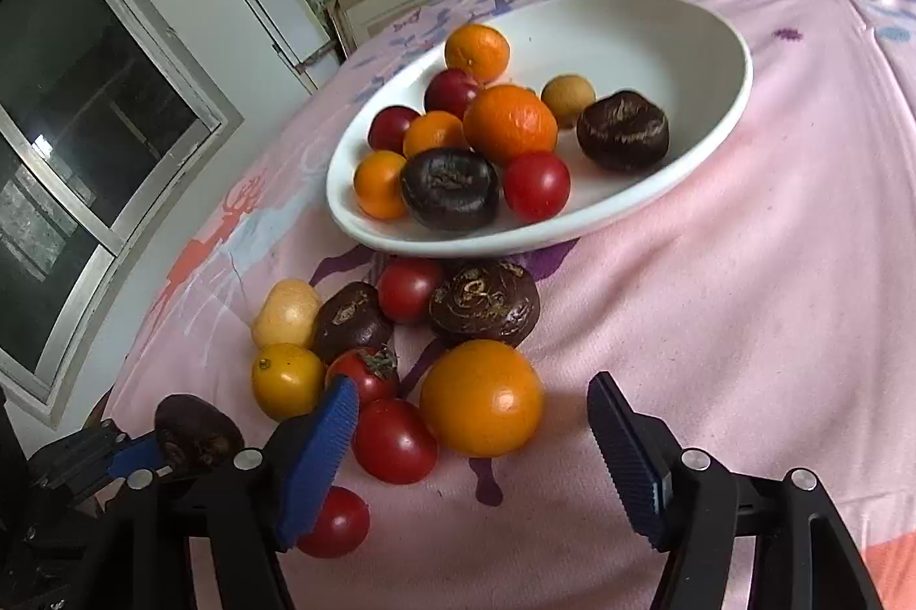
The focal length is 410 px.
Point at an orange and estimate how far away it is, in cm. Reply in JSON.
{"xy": [480, 395], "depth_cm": 10.8}
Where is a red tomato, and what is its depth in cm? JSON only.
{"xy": [396, 448], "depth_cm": 12.2}
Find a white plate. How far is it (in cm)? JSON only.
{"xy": [663, 48], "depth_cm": 20.7}
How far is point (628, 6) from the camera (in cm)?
22.8
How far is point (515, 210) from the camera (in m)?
0.161
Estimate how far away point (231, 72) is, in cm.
107.1
